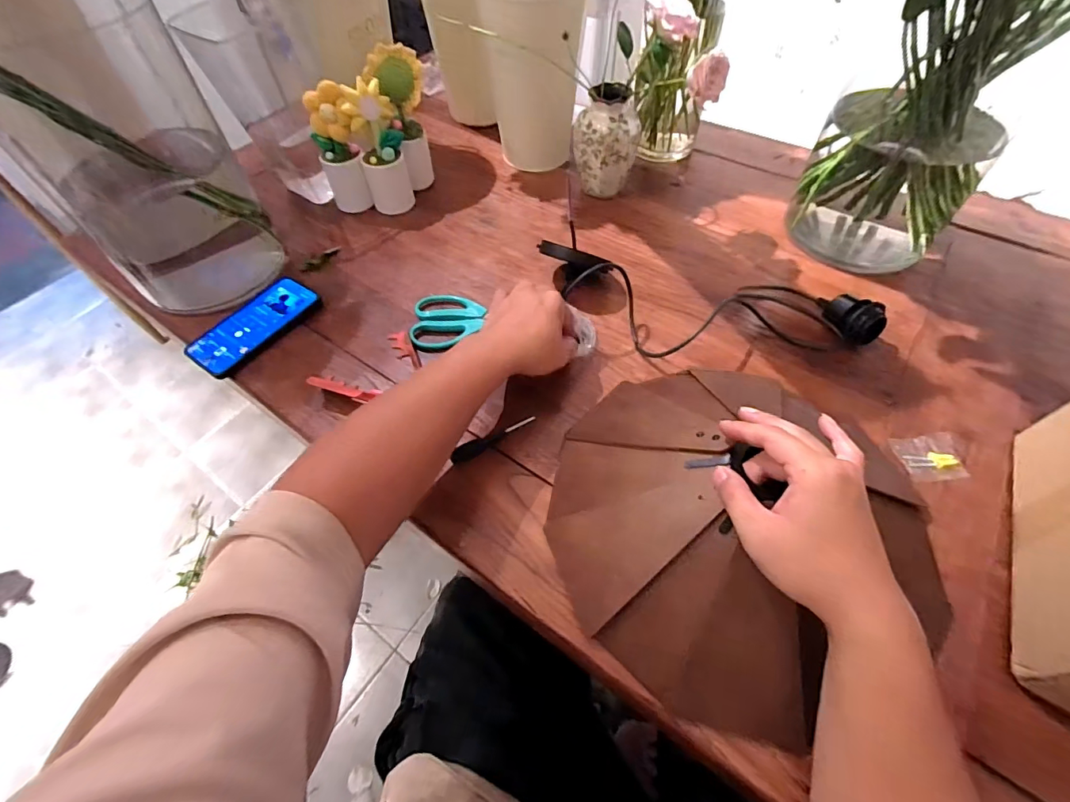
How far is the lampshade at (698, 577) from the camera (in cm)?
40.6
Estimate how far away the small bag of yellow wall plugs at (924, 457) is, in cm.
46.8
